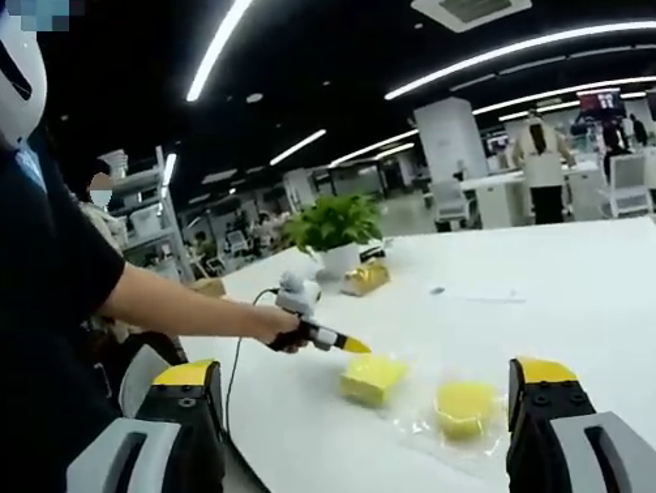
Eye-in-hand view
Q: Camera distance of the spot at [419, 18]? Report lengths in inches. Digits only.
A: 80
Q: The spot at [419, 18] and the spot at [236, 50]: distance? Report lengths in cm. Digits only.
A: 192
